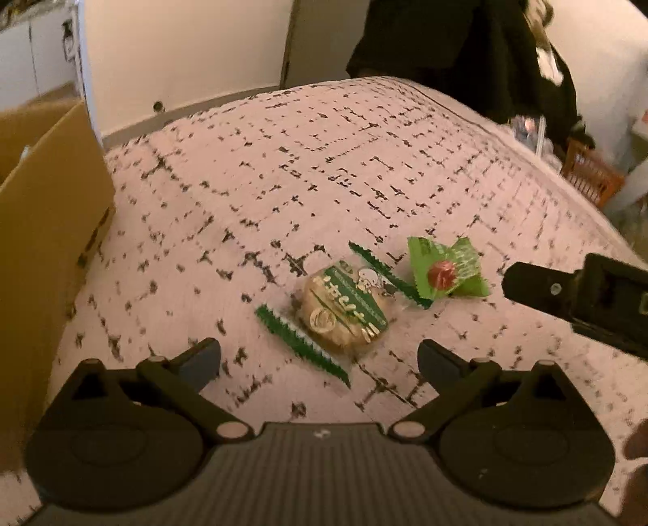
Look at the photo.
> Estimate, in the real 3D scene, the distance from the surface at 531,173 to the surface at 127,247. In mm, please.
447
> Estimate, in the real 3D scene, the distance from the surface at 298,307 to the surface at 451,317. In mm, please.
94
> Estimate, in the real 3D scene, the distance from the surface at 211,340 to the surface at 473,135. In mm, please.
391
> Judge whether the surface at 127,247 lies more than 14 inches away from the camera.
no
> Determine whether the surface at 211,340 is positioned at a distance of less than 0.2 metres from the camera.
yes
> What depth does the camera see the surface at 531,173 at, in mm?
315
